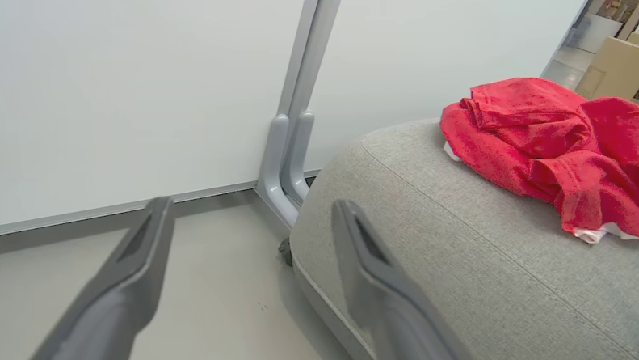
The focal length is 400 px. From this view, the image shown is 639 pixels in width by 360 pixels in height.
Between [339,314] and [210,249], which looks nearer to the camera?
[339,314]

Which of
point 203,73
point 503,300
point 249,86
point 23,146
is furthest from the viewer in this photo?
point 249,86

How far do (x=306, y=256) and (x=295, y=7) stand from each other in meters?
0.41

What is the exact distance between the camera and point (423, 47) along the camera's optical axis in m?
0.95

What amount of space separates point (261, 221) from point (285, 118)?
0.754ft

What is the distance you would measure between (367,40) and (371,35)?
0.040ft

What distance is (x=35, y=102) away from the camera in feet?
1.56

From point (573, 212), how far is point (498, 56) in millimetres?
850

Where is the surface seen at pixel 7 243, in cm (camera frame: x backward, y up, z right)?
(-58.7, -11.0, -53.3)

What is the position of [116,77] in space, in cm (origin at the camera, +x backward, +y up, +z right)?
(-53.1, 15.1, -29.0)

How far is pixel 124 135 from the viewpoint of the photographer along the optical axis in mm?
589

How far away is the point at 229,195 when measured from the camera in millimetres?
891

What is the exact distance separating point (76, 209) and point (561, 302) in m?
0.66

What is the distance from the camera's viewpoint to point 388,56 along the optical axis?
895 millimetres

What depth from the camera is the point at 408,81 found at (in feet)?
3.25

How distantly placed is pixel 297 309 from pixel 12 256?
1.628ft

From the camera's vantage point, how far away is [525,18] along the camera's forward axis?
1.14m

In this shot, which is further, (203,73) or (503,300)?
(203,73)

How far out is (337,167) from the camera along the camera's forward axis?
56.9 cm

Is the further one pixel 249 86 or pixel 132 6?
pixel 249 86

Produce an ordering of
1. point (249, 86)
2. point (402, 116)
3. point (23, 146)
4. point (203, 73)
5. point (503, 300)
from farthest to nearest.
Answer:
1. point (402, 116)
2. point (249, 86)
3. point (203, 73)
4. point (23, 146)
5. point (503, 300)

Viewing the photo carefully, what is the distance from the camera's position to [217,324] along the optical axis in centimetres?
61.3

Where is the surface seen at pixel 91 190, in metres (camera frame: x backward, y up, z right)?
(-0.602, -0.016, -0.377)
